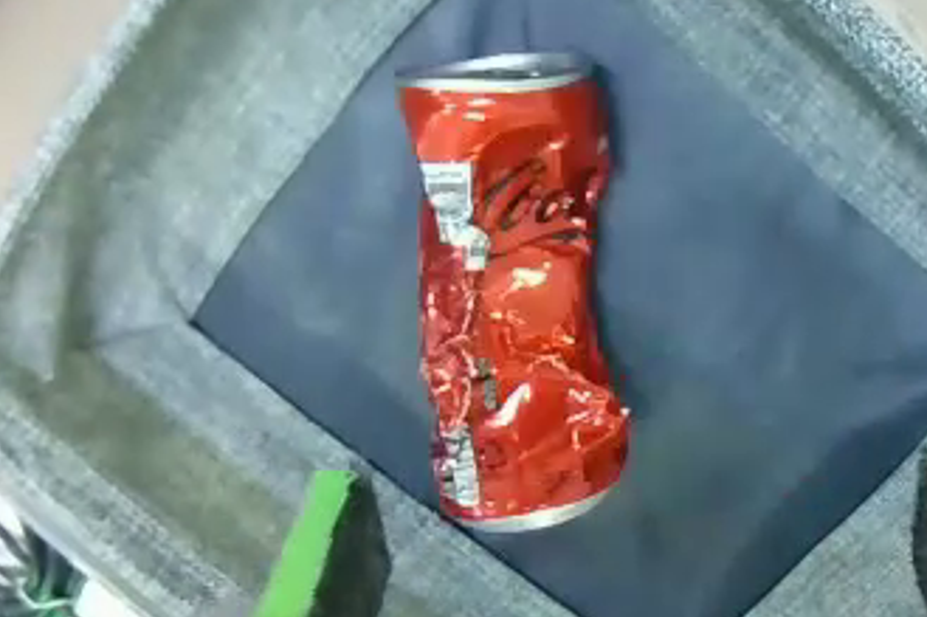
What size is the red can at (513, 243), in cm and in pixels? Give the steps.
Physical size ≈ 12.7 cm
Edges: (498, 58), (537, 527)
Size in pixels = √((537 - 498)² + (527 - 58)²) = 471 px
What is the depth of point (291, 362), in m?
0.298
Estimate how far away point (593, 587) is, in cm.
31.7
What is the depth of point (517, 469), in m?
0.266
